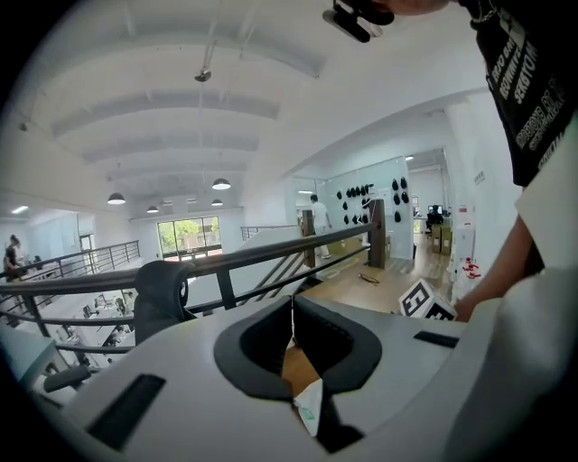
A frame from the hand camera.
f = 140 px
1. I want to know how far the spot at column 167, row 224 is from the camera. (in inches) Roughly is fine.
~187 in.
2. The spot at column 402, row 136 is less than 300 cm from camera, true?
Yep.
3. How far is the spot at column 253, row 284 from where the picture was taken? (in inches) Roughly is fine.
~80 in.
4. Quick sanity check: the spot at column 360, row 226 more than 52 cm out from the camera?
Yep.
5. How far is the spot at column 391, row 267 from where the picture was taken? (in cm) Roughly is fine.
~235 cm.
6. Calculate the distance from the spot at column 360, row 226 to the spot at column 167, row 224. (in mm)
~6987 mm.
